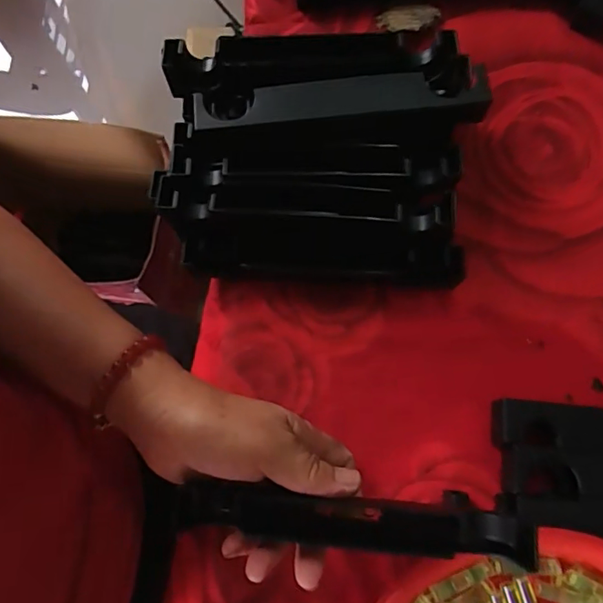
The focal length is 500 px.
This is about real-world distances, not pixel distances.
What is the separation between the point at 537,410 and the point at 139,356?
25.7cm

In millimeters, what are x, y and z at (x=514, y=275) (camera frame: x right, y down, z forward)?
(163, -20, 383)

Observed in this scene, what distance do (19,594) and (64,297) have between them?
158mm

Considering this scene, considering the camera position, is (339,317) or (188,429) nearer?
(188,429)

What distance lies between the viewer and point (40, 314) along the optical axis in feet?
0.956

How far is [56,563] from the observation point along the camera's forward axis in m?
0.286

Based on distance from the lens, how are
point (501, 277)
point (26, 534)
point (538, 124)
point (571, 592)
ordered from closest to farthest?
point (26, 534)
point (571, 592)
point (501, 277)
point (538, 124)

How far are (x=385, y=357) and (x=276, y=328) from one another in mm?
81

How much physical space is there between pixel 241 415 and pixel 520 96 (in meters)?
0.367

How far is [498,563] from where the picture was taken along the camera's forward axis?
0.318 m

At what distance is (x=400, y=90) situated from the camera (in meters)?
0.335

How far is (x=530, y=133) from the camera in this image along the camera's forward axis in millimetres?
425

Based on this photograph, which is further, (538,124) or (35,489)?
(538,124)

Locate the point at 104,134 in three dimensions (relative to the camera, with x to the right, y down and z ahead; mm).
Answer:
(-260, -220, 660)

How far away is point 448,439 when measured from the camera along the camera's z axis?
34.6 cm

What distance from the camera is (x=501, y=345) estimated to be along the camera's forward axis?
0.363 metres

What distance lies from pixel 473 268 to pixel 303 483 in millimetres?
207

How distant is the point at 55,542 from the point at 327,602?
0.169 m

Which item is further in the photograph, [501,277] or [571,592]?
[501,277]

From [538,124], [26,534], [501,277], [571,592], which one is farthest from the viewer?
[538,124]

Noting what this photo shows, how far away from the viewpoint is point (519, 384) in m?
0.355

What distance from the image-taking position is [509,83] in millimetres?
442

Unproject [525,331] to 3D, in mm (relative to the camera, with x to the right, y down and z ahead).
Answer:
(164, 22, 368)
